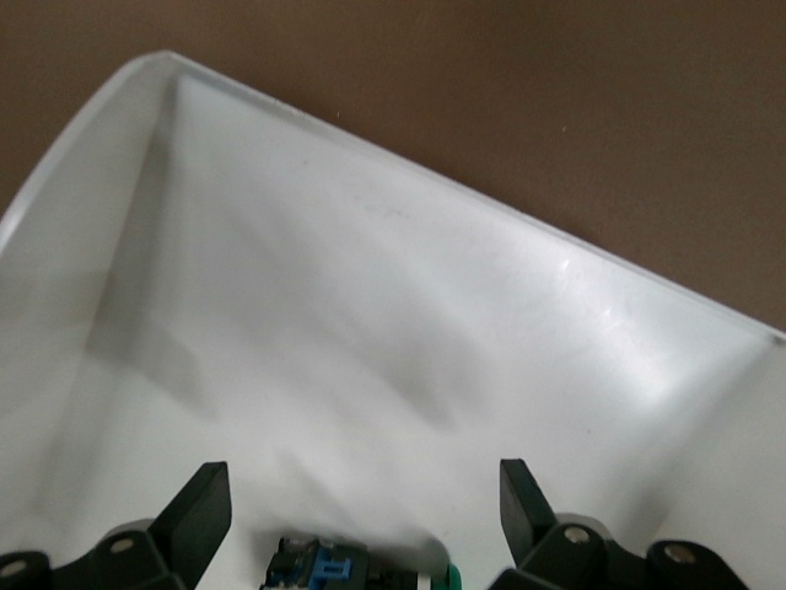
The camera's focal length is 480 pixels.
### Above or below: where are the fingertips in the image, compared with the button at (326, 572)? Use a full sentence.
The fingertips appear above the button at (326, 572) in the image.

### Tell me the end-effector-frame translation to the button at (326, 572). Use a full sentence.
Using the gripper's own axes, the move from the fingertips to the button at (326, 572) is 1.7 centimetres left, 5.1 centimetres down and 1.7 centimetres forward.

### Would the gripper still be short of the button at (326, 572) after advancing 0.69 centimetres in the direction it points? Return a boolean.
true

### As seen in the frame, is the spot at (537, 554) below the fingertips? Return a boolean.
True.

